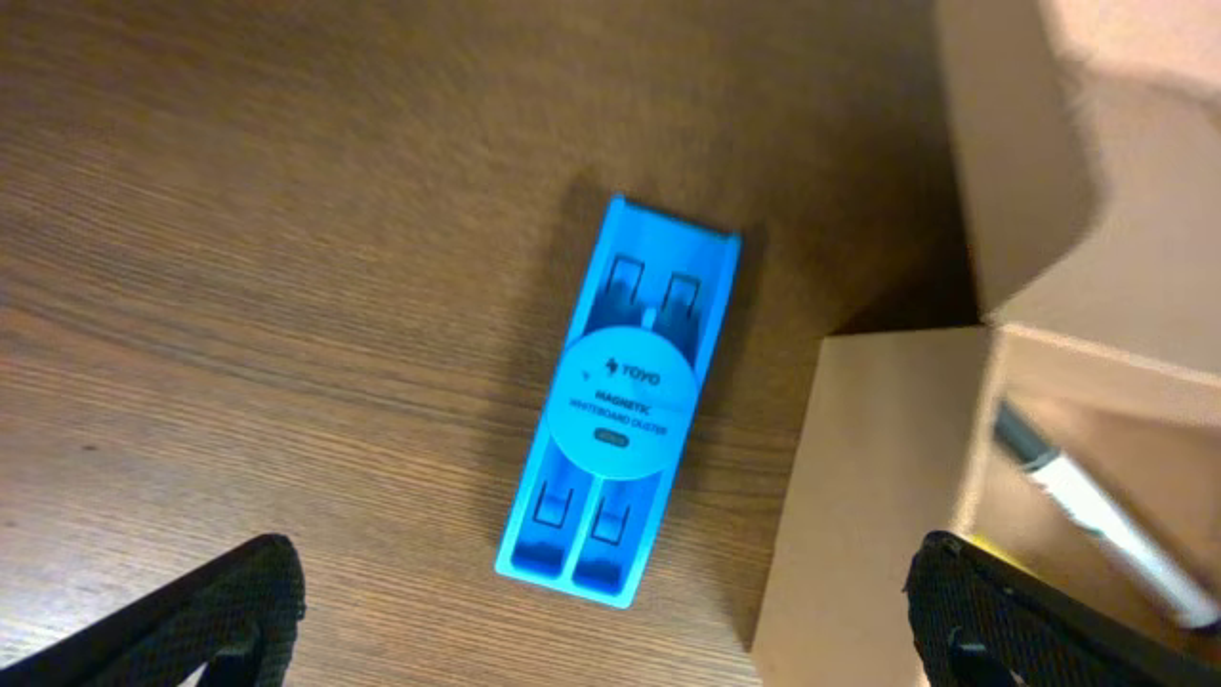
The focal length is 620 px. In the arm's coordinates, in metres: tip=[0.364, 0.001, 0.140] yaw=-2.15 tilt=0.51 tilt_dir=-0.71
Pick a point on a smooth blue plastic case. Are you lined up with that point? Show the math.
Smooth blue plastic case: at (586, 512)
Where the gripper would land: (582, 457)
Gap right in the picture ≈ 0.002 m
Gap up in the picture ≈ -0.023 m
Picture right, in the arm's axes = (cos(yaw), sin(yaw)) = (cos(-2.15), sin(-2.15)) = (-0.547, -0.837)
Picture up, in the arm's axes = (-sin(yaw), cos(yaw)) = (0.837, -0.547)
Move = gap right × picture right + gap up × picture up = 0.002 × (-0.547, -0.837) + (-0.023) × (0.837, -0.547) = (-0.020, 0.011) m
Goal = tip + move = (0.364, 0.001) + (-0.020, 0.011) = (0.344, 0.012) m
Length of the move = √((-0.020)² + 0.011²) = 0.023 m
Lined up (within 0.02 m)? 0.023 ≥ 0.02, so no
